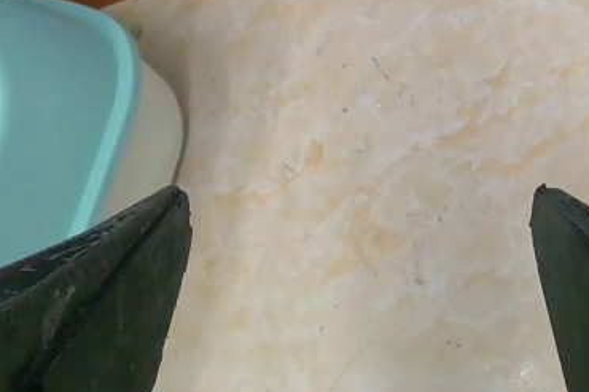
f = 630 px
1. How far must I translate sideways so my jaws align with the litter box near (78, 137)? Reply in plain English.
0.189 m to the left to line up with the litter box.
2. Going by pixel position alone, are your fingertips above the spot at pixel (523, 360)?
Yes.
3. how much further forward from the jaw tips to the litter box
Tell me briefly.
Around 0.163 m forward.
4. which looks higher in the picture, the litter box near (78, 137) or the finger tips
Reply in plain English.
The litter box near (78, 137) is higher in the picture.
